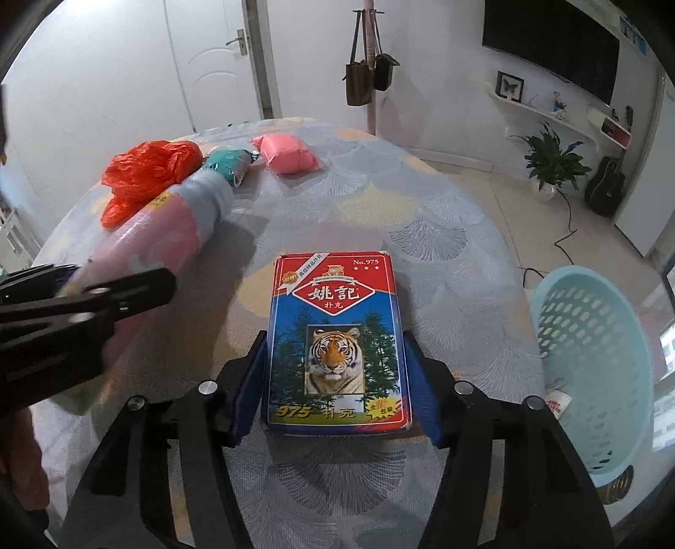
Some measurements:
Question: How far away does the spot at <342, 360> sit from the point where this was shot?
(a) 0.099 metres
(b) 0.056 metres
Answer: a

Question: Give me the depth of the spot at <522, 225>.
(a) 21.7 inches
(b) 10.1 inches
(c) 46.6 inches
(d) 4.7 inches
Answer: c

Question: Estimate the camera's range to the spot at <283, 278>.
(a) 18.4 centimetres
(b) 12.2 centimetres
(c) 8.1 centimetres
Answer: b

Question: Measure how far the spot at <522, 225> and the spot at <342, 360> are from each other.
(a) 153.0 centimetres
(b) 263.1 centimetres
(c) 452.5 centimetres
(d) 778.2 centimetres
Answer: a

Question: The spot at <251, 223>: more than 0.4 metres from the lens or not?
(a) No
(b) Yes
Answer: a

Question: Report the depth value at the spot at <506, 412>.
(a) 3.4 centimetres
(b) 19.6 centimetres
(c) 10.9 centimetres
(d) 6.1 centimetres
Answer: d

